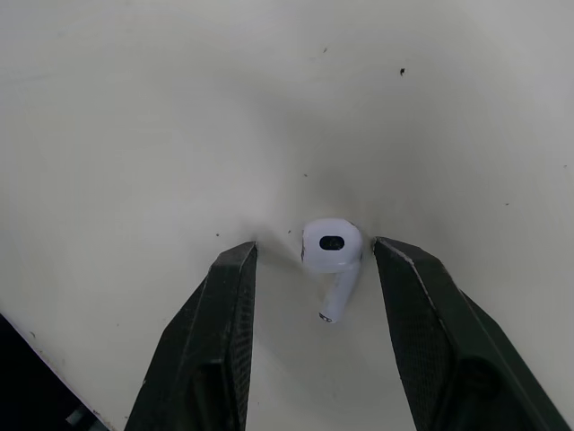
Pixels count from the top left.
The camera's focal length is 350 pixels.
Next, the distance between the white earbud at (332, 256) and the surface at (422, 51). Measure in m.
0.057 meters.

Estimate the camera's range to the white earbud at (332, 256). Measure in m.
0.099 meters.

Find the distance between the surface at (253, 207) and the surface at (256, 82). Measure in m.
0.033 meters.

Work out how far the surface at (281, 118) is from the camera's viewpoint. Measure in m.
0.091 meters.

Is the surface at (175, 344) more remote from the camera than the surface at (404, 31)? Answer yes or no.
No.

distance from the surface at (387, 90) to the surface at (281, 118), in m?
0.028 meters.

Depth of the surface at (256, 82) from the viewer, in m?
0.089 meters.

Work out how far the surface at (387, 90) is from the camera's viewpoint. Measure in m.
0.088 meters.

